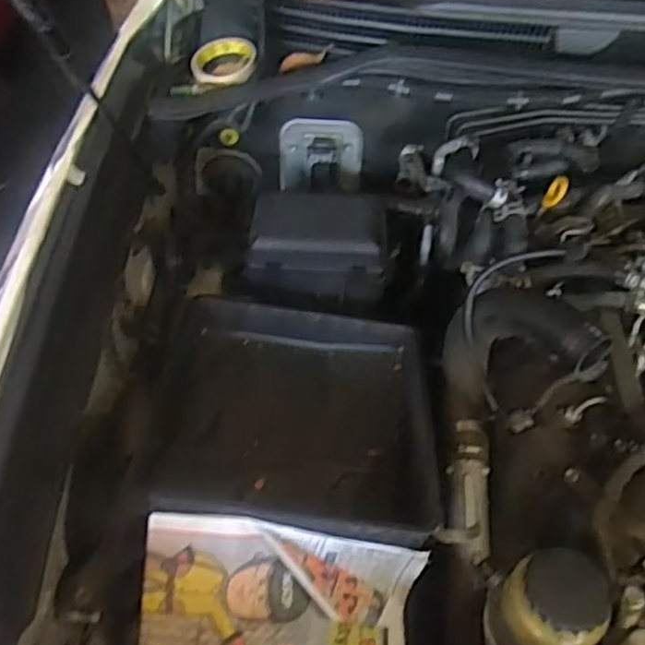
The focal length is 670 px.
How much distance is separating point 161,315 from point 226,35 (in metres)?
0.421

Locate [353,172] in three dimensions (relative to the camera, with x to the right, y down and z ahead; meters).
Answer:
(0.050, -0.238, 1.051)

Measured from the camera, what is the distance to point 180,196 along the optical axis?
103.4cm

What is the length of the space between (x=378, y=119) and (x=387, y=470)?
1.642 feet

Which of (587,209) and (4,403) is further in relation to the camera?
(587,209)

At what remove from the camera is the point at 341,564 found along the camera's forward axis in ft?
2.216

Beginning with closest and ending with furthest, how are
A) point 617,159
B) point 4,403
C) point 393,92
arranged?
1. point 4,403
2. point 393,92
3. point 617,159

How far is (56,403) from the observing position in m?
0.624

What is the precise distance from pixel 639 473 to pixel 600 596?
201 millimetres

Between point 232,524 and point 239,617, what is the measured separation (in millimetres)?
85

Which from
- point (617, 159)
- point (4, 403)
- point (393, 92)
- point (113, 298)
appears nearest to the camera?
point (4, 403)

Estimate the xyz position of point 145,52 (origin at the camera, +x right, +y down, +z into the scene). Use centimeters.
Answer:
(-24.7, -37.7, 92.6)

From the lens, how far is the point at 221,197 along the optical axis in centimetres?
107.9

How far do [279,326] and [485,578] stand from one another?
15.66 inches

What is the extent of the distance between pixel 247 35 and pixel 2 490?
677 mm

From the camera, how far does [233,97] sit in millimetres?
916

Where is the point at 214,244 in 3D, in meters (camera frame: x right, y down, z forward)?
(-0.162, -0.118, 0.997)

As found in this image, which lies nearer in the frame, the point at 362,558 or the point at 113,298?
the point at 362,558

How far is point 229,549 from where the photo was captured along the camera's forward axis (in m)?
0.626

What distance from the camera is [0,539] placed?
51.7 centimetres

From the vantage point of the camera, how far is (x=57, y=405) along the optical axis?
626 millimetres

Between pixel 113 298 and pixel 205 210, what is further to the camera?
pixel 205 210

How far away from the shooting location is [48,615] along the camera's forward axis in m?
0.617
